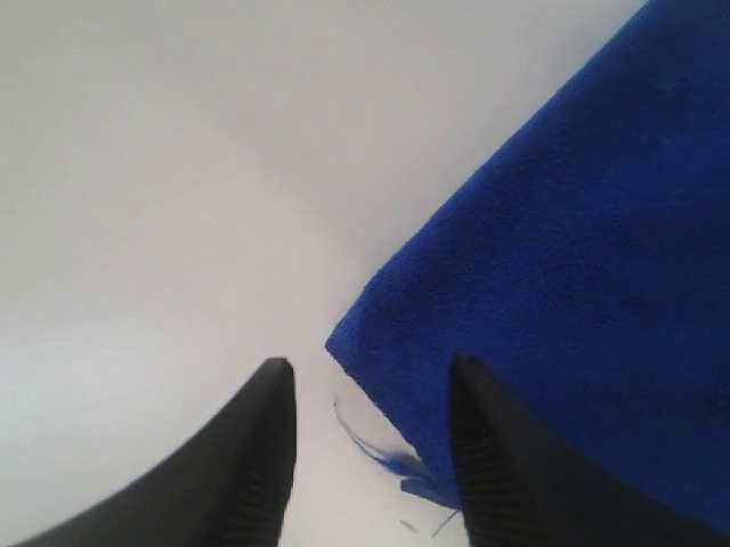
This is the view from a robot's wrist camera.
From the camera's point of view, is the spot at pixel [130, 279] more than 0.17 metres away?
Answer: yes
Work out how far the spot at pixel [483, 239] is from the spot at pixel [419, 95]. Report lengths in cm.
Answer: 6.7 centimetres
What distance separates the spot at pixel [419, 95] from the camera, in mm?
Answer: 225 millimetres
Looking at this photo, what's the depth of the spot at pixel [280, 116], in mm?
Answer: 240 millimetres
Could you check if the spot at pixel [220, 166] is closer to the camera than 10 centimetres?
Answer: no
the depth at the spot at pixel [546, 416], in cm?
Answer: 18.5 centimetres
